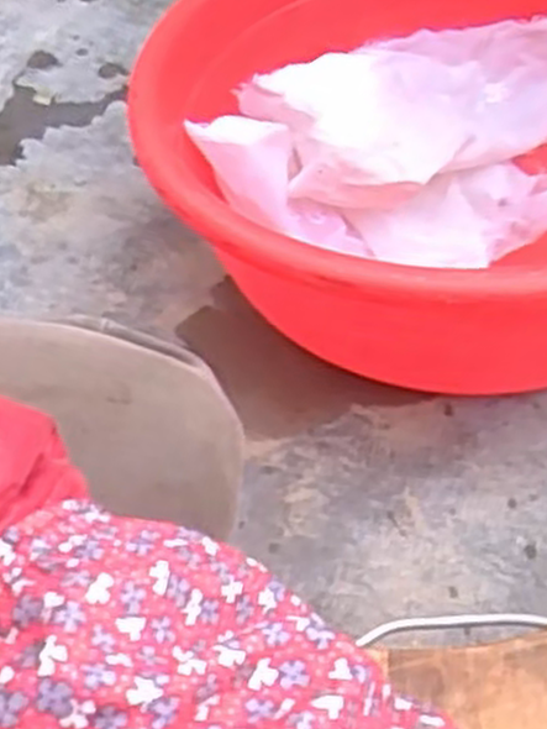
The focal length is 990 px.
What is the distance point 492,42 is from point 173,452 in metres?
0.541

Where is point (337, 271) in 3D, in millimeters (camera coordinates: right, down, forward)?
(36, -52, 550)

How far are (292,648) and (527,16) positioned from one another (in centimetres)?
65.2

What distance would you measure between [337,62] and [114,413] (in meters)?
0.492

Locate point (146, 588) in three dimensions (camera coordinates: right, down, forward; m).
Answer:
(-0.033, 0.059, 0.262)

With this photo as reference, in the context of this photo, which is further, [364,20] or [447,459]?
[364,20]

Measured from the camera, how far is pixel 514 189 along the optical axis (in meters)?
0.687

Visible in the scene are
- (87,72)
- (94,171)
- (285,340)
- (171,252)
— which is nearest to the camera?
(285,340)

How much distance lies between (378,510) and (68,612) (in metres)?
0.405

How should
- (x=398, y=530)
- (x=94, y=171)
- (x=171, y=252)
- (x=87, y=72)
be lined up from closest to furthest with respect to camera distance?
(x=398, y=530), (x=171, y=252), (x=94, y=171), (x=87, y=72)

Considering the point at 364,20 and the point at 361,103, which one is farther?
the point at 364,20

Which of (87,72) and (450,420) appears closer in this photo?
(450,420)

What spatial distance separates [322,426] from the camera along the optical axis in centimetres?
68.4

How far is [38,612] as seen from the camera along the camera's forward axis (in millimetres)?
249

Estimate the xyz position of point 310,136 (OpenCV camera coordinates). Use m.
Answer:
(0.027, -0.166, 0.721)

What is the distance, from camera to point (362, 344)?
63.6 cm

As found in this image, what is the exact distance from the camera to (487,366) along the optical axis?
64.2 cm

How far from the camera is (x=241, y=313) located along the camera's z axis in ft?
2.521

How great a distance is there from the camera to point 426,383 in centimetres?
67.5

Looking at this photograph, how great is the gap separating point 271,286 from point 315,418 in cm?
12.5

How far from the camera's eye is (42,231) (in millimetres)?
860

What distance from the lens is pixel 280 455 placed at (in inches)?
26.59

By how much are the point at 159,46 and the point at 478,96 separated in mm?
240
